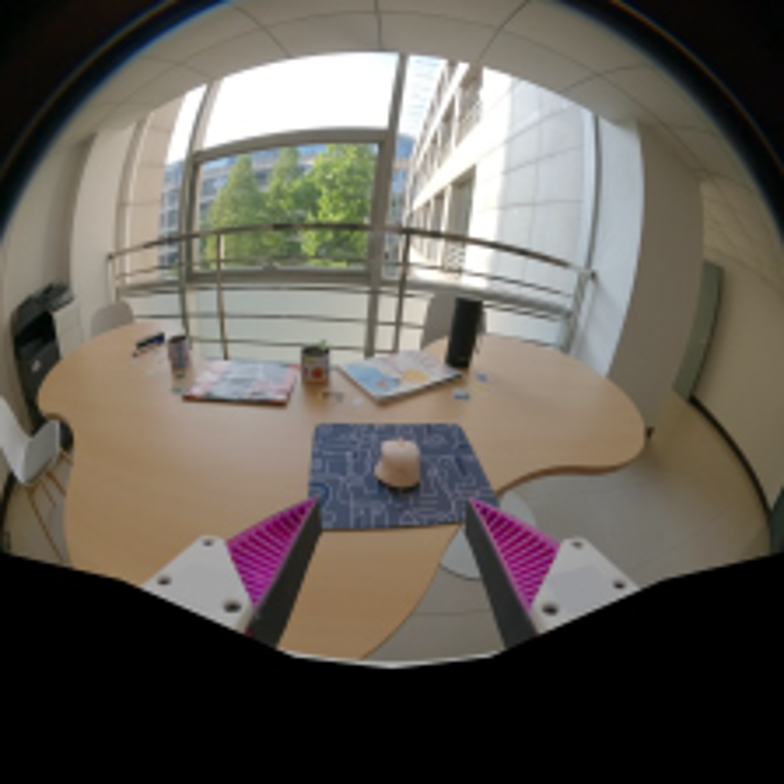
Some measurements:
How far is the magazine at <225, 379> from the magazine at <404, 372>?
About 474 mm.
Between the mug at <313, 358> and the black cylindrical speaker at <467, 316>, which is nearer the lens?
The mug.
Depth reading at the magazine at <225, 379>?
About 703 mm.
